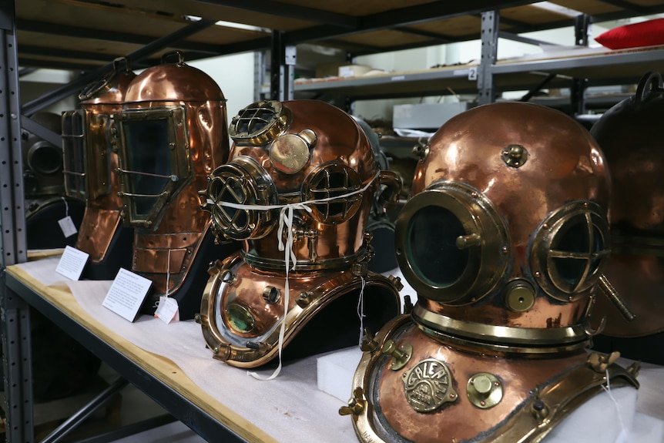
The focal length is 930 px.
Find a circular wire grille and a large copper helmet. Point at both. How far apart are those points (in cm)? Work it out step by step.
Circular wire grille: pixel (332, 189), depth ≈ 157.8 cm
Large copper helmet: pixel (295, 236), depth ≈ 159.6 cm
Offset across the image ≈ 10.2 cm
Depth offset = 159.6 - 157.8 = 1.8 cm
Total distance = sqrt(offset across the image^2 + depth offset^2) = sqrt(10.2^2 + 1.8^2) = 10.4 cm
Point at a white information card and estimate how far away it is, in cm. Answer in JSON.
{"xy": [127, 294], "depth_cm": 189.9}
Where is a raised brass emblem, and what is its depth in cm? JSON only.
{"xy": [428, 385], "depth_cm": 131.7}
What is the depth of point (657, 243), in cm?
146.7
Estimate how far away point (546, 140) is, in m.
1.300
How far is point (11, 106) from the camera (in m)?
2.163
